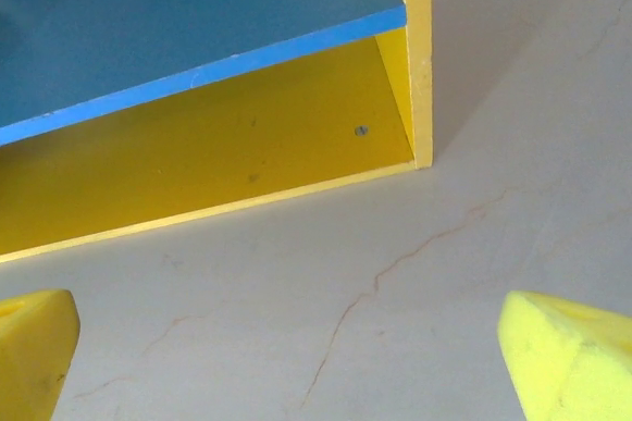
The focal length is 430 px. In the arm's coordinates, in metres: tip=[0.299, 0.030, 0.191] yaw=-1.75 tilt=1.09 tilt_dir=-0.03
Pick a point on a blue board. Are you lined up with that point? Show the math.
Blue board: pixel (175, 8)
Going straight down, the gripper lands at: (375, 394)
Gap right in the image: about -0.072 m
Gap up in the image: about 0.174 m
Image right, in the arm's axes = (cos(yaw), sin(yaw)) = (cos(-1.75), sin(-1.75)) = (-0.178, -0.984)
Image up, in the arm's axes = (-sin(yaw), cos(yaw)) = (0.984, -0.178)
Move = gap right * image right + gap up * image up = -0.072 * (-0.178, -0.984) + 0.174 * (0.984, -0.178) = (0.184, 0.040) m
Goal = tip + move = (0.299, 0.030) + (0.184, 0.040) = (0.483, 0.070) m
Distance to move = sqrt(0.184^2 + 0.040^2) = 0.188 m
Lined up (within 0.02 m)? 0.188 >= 0.02, so no
